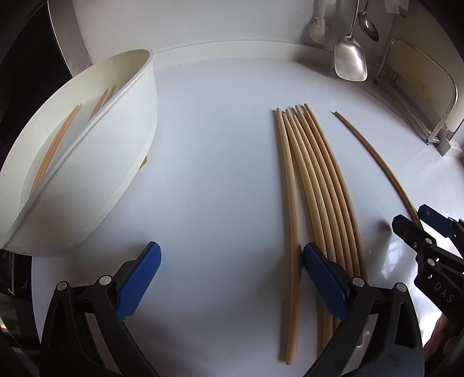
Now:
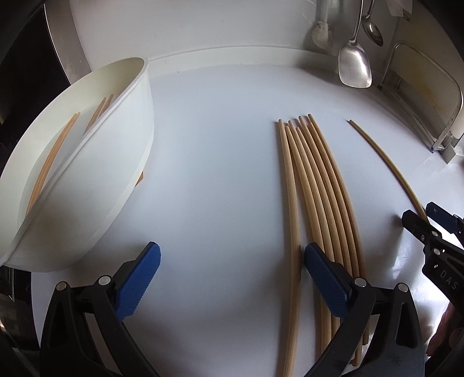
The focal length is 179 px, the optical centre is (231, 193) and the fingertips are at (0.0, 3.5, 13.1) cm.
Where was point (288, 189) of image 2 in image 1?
[288, 183]
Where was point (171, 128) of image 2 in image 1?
[172, 120]
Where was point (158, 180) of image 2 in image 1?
[157, 174]
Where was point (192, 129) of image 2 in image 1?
[193, 120]
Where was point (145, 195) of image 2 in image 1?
[143, 188]
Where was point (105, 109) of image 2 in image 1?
[108, 100]
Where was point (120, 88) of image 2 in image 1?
[124, 79]
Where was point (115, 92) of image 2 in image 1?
[118, 83]
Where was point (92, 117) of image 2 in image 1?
[95, 108]
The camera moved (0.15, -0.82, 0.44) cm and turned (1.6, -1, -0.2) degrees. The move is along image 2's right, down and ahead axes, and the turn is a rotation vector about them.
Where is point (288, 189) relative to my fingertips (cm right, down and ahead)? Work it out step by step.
In image 1: (288, 183)
Lens distortion: small
Corrected for the turn = (288, 183) rotated by (-1.6, 1, 0.2) degrees = (291, 188)
Parallax in x = 291 − 288 = 3 px, too small to triangulate
Estimated depth ≈ 13.6 cm
Right of the camera ≈ 4.5 cm
Down from the camera ≈ -0.3 cm
Offset = (right, down, depth) − fingertips = (4.5, -0.3, 13.6) − (0.0, 3.5, 13.1) = (4.5, -3.8, 0.5) cm
Is that point where the fingertips would close? no
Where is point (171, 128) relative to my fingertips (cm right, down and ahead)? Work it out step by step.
In image 1: (172, 120)
Lens distortion: too large to triangulate
Estimated depth ≈ 18.1 cm
Right of the camera ≈ -6.7 cm
Down from the camera ≈ -7.2 cm
Offset = (right, down, depth) − fingertips = (-6.7, -7.2, 18.1) − (0.0, 3.5, 13.1) = (-6.7, -10.7, 5.0) cm
Is that point where the fingertips would close? no
